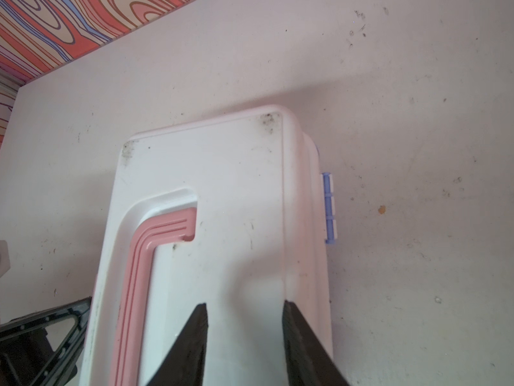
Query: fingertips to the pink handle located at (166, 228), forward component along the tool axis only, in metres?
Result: About 0.055 m.
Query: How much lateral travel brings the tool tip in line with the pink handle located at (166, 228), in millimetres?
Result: Left: 47 mm.
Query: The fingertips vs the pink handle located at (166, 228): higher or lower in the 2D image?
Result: Lower.
